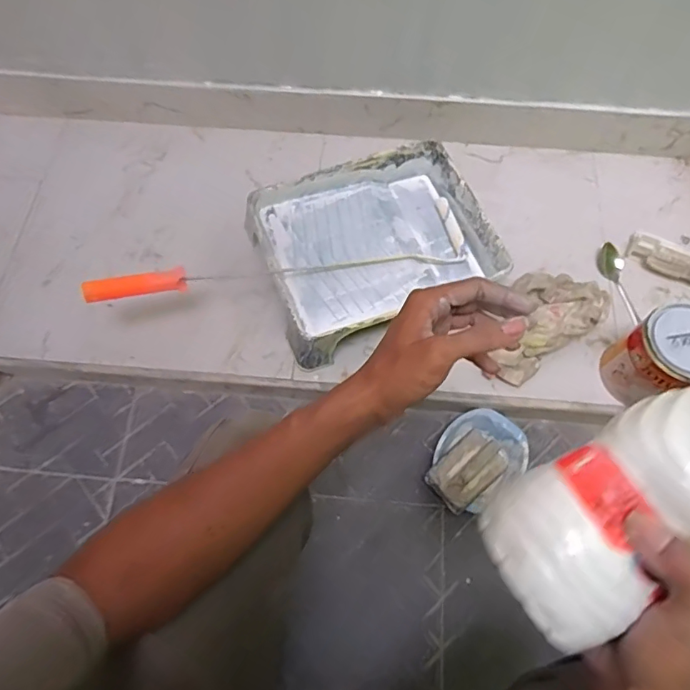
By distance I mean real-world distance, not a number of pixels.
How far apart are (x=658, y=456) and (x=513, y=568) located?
0.318ft

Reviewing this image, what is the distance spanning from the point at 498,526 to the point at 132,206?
850 mm

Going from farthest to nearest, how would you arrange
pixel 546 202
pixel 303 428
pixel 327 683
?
pixel 546 202 > pixel 327 683 > pixel 303 428

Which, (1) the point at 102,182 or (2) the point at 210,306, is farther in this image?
(1) the point at 102,182

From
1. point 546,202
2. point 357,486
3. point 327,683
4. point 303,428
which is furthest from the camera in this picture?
point 546,202

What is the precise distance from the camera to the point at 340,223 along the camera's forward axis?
2.755 feet

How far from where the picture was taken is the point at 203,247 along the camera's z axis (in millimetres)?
871

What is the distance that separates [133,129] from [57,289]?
349mm

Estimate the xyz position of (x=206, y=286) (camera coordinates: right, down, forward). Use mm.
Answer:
(-219, -92, 817)

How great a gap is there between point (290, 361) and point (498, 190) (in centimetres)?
46.6

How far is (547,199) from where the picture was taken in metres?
0.896

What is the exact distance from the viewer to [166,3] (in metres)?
0.758

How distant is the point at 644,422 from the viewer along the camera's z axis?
27.8cm

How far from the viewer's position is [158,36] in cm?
79.6

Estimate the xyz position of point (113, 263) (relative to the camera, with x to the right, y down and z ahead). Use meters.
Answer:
(-0.382, -0.134, 0.849)

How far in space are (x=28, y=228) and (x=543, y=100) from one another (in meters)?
0.924

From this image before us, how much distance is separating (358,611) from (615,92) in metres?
0.945

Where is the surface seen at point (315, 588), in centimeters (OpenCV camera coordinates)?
(-4.2, 34.4, 72.7)

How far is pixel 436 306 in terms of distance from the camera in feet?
1.264

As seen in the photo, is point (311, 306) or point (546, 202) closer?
point (311, 306)

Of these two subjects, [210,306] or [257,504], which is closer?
[257,504]

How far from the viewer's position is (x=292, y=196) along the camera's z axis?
2.770ft

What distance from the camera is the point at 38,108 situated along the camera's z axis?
0.971 m
